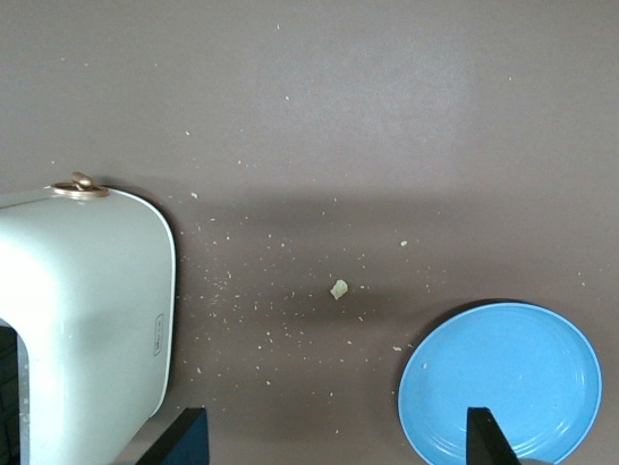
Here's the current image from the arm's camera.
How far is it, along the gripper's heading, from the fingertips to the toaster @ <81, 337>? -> It's 10.7 centimeters.
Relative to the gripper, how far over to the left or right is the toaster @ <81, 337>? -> 16.8 centimeters left, more or less.
